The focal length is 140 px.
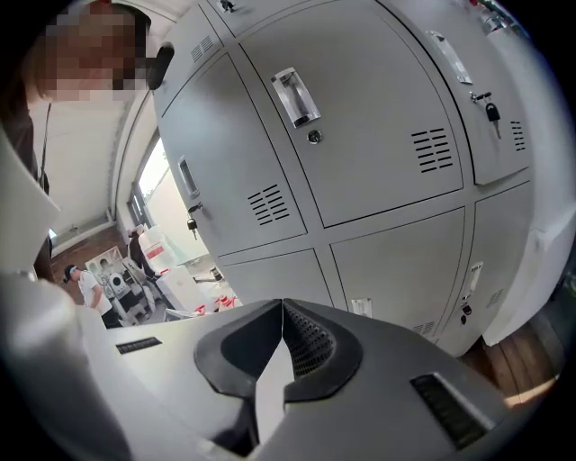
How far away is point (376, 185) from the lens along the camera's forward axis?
17.6cm

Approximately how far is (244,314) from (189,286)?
1.614 meters

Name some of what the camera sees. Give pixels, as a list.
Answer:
- recessed handle (297, 95)

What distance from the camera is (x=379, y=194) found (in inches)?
7.09

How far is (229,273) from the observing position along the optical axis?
361 mm

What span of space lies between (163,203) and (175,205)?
0.375 metres

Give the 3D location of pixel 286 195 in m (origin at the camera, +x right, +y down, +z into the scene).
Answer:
(0.001, -0.060, 0.228)

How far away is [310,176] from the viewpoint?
0.203m

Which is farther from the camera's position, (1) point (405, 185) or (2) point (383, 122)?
(1) point (405, 185)

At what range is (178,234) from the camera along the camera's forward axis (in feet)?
5.802

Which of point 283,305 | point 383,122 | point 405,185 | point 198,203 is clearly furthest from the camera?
point 198,203

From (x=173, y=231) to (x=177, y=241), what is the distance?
17.6cm

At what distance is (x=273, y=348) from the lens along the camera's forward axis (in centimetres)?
8.7

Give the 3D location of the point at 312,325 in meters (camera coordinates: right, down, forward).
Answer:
(0.016, 0.057, 0.072)

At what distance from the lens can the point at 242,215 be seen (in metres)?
0.271

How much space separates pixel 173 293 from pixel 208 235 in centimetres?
129.0

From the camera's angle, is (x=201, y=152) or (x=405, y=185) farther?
(x=201, y=152)

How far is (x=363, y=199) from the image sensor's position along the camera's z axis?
0.627 ft
